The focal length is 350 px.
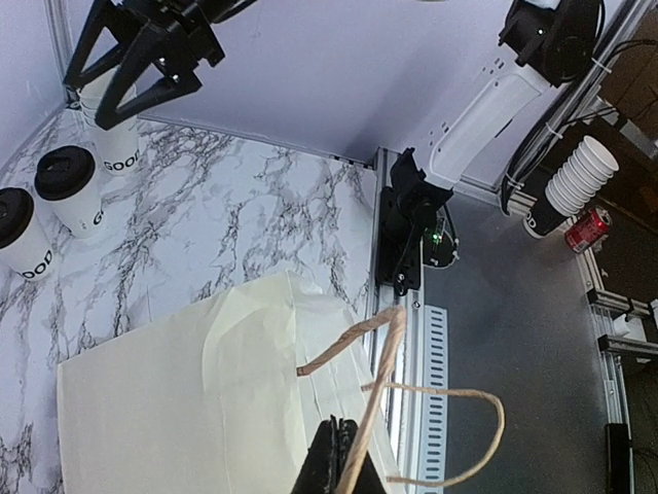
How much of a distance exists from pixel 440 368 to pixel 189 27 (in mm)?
472

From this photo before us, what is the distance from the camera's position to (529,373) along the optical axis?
0.474 metres

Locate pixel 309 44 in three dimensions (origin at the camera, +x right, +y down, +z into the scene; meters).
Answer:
(-0.044, -0.358, 0.521)

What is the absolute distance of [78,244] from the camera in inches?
16.20

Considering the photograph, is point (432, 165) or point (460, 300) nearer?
point (432, 165)

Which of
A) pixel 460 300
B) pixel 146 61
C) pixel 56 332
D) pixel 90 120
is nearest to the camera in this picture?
pixel 146 61

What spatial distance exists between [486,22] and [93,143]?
72.8cm

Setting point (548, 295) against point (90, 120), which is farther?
point (548, 295)

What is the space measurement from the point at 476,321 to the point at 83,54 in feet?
1.909

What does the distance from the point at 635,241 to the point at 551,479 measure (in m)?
2.722

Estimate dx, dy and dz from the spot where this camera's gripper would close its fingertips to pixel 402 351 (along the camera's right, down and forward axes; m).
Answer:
(0.089, 0.078, 0.357)

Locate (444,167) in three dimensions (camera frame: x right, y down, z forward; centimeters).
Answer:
(13.5, -10.7, 40.5)

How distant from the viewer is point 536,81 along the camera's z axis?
291mm

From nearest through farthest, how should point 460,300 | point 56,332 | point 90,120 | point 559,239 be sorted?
point 56,332 < point 90,120 < point 460,300 < point 559,239

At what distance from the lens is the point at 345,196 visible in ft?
1.900

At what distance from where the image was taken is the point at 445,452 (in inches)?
15.02

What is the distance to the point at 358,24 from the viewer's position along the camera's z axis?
0.484 metres

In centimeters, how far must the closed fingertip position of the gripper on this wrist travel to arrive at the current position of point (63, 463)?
33.2

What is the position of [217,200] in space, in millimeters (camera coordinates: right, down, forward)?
(-183, -83, 513)

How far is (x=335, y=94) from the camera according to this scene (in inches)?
23.45

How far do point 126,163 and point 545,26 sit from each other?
0.598 meters

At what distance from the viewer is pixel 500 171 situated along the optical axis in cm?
67.4

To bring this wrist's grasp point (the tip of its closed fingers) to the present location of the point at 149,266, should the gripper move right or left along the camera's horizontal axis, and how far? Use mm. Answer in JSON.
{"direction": "left", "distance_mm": 253}

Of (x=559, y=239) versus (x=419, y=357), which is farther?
(x=559, y=239)

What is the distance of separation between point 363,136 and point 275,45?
0.249 meters

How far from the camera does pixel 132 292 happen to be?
39.9 cm

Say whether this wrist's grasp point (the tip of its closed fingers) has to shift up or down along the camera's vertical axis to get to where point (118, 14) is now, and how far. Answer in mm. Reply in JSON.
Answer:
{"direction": "up", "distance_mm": 239}
